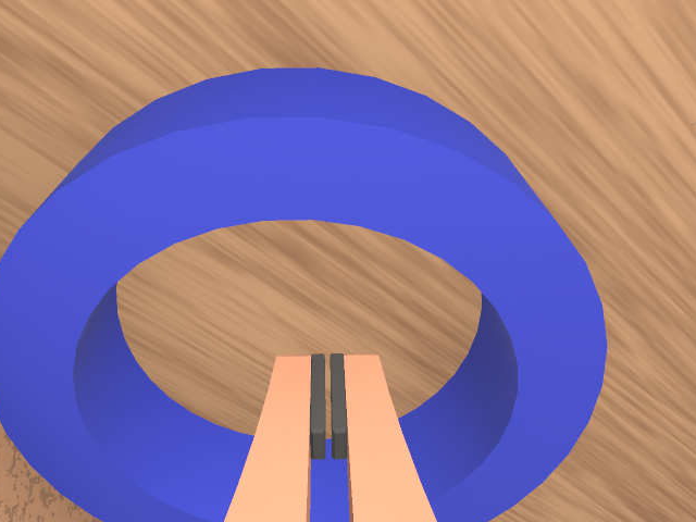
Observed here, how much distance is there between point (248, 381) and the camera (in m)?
0.12

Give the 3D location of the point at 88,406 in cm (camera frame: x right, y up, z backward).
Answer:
(-4.7, -2.6, -9.7)

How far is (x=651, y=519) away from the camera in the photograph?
0.16 meters

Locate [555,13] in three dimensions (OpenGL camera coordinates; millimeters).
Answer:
(32, 38, -86)

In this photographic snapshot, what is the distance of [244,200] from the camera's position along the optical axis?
7.3 centimetres

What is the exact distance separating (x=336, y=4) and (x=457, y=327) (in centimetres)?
6.9

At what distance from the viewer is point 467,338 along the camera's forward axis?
0.12 m

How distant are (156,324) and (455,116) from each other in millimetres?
73

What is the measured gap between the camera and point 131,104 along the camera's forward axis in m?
0.09

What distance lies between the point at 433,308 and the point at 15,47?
0.09 metres

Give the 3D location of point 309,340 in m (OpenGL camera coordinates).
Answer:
(-0.008, -0.017, -0.119)

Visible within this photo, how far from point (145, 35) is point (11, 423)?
7.0 centimetres

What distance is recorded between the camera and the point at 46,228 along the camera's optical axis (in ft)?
0.24

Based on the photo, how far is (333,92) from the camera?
0.254 ft

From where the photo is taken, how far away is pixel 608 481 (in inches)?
5.97

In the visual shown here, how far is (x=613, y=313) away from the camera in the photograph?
119mm
